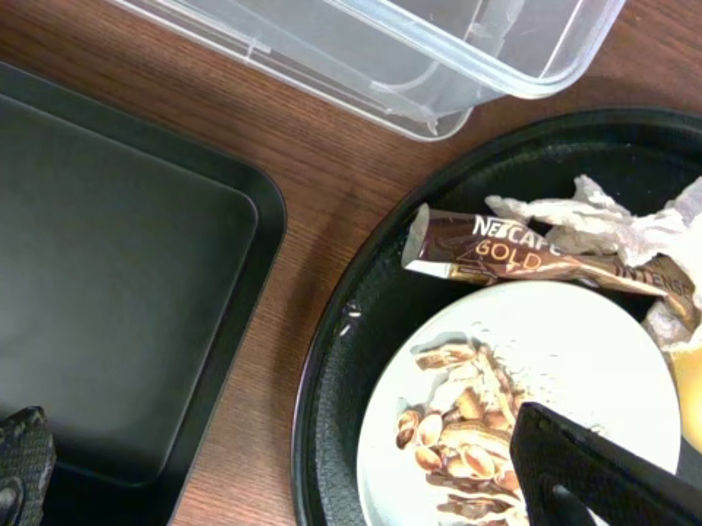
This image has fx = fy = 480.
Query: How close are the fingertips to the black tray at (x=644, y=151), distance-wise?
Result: I estimate 0.296 metres.
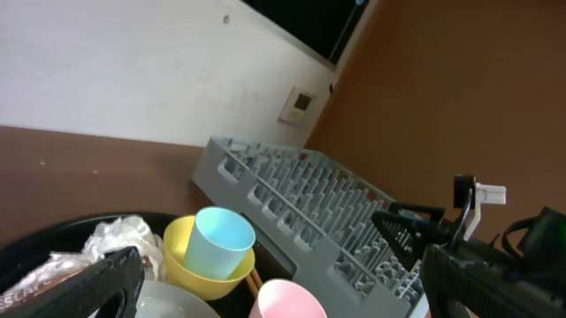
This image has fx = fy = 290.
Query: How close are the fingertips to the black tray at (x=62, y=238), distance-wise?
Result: I estimate 0.353 metres.
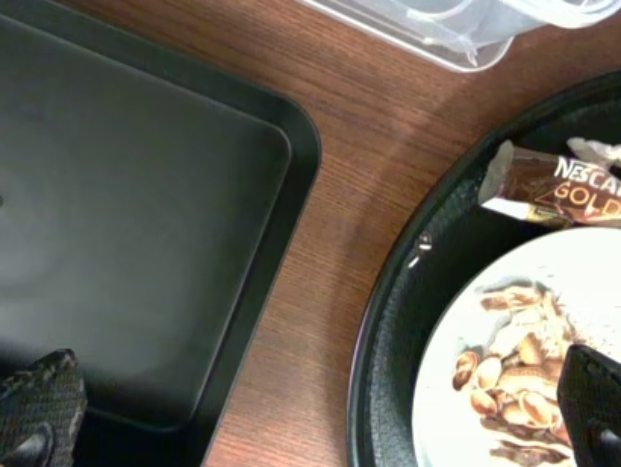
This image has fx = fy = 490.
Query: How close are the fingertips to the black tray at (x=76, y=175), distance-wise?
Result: I estimate 0.192 metres.
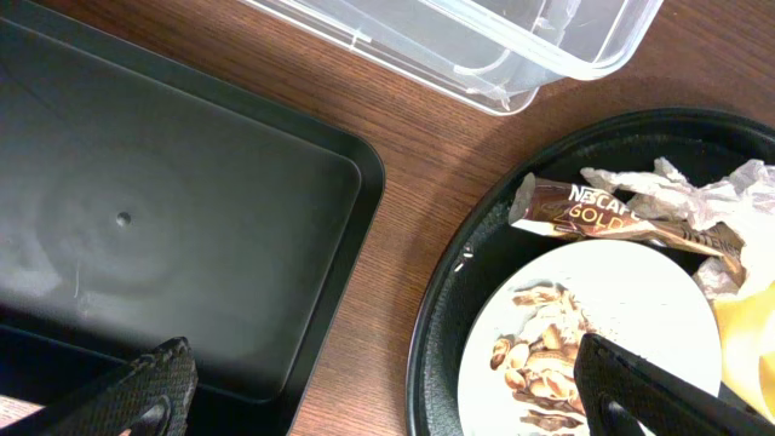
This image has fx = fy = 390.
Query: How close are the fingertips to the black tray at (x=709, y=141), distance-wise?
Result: I estimate 0.309 metres.
